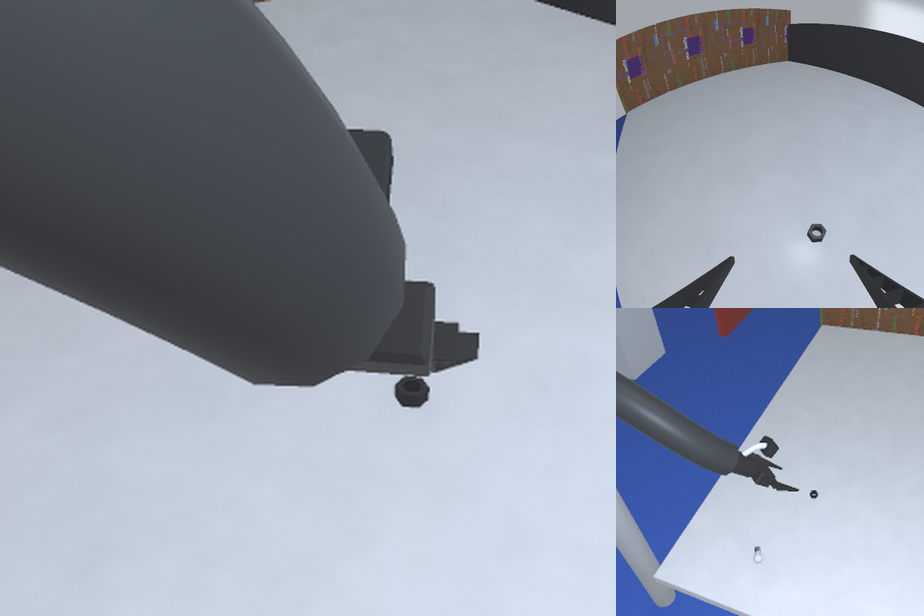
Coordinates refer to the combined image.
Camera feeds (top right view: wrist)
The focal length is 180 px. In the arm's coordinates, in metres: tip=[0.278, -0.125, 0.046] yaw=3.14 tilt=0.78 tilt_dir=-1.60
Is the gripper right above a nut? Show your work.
Nut: pixel (818, 228)
Going straight down, the gripper lands at: (790, 279)
Offset right in the image ≈ 0.034 m
Offset up in the image ≈ 0.058 m
Image right, in the arm's axes = (cos(yaw), sin(yaw)) = (cos(3.14), sin(3.14)) = (-1.000, 0.002)
Image up, in the arm's axes = (-sin(yaw), cos(yaw)) = (-0.002, -1.000)
Move = offset right × image right + offset up × image up = 0.034 × (-1.000, 0.002) + 0.058 × (-0.002, -1.000) = (-0.034, -0.058) m
Goal = tip + move = (0.278, -0.125) + (-0.034, -0.058) = (0.244, -0.183) m
Length of the move = √((-0.034)² + (-0.058)²) = 0.067 m
Lined up (within 0.02 m)? 0.067 ≥ 0.02, so no
